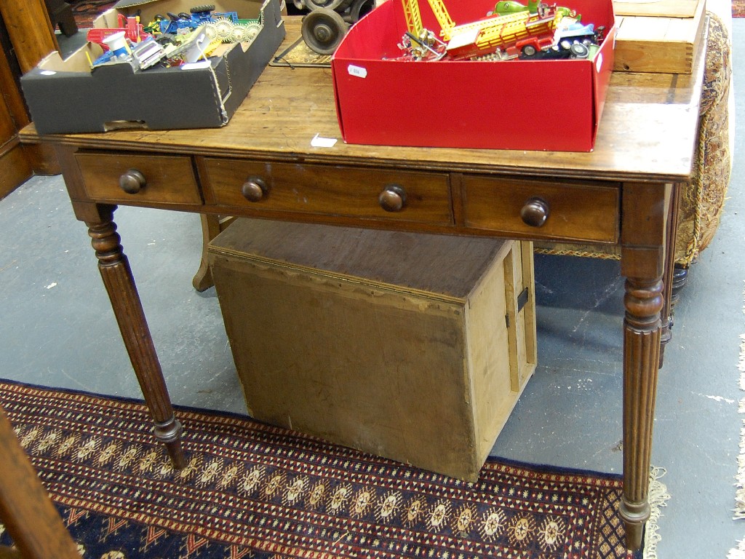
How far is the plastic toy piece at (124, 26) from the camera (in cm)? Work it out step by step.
Opposite edges: (91, 43), (137, 16)
Actual span ≈ 10.4 cm
Span in pixels = √((137 - 91)² + (43 - 16)²) = 53 px
Focal length ≈ 820 px
Depth = focal length × actual span / span in pixels = 820 × 10.4 / 53 = 160.9 cm
